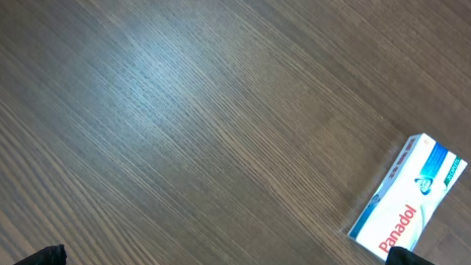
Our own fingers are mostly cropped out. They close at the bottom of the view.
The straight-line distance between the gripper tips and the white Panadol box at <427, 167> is 27.7 cm.
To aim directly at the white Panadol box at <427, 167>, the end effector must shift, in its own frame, down.
